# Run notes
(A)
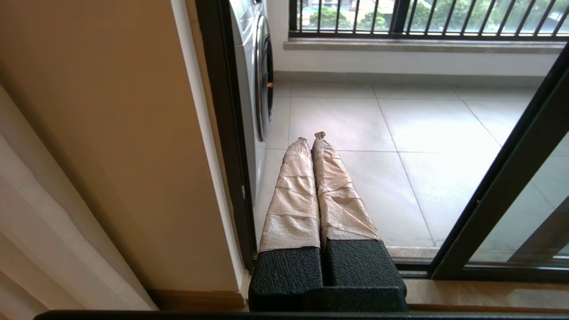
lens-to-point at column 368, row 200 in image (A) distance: 1.37 m
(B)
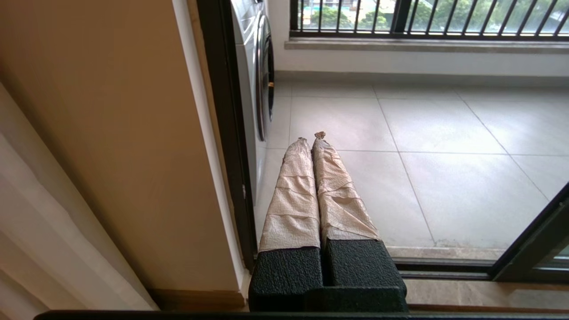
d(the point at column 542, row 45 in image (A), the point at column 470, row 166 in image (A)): 1.37 m
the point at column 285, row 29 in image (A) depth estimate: 2.03 m
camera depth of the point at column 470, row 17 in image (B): 2.08 m
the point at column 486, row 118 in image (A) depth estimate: 1.88 m
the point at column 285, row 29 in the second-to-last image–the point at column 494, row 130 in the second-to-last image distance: 1.53 m
